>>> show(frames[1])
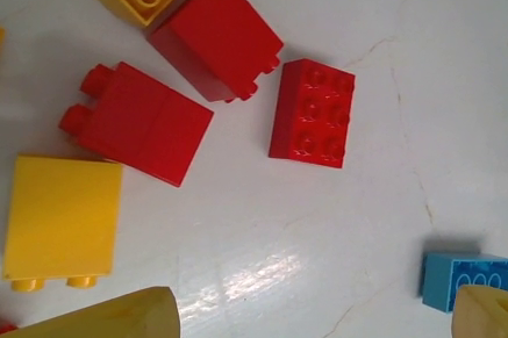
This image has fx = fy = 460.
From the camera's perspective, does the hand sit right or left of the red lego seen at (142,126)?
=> Right
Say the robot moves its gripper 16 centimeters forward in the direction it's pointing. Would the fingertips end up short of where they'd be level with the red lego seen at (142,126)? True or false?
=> False
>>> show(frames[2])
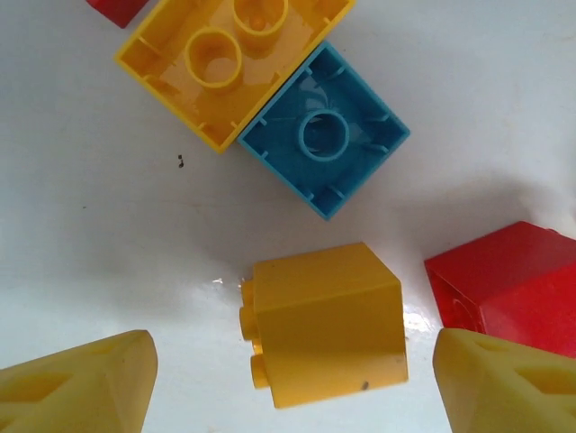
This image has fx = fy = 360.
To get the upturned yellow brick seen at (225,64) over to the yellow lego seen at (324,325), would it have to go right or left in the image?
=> Right
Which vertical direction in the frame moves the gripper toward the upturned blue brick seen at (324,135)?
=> Up
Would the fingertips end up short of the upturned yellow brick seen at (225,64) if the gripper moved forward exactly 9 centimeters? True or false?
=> False
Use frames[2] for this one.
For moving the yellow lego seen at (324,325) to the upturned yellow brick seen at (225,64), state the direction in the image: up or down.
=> Up
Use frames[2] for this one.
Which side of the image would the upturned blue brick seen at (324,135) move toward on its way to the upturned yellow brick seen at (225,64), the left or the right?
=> Left
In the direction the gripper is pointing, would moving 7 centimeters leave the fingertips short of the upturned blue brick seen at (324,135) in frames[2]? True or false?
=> False
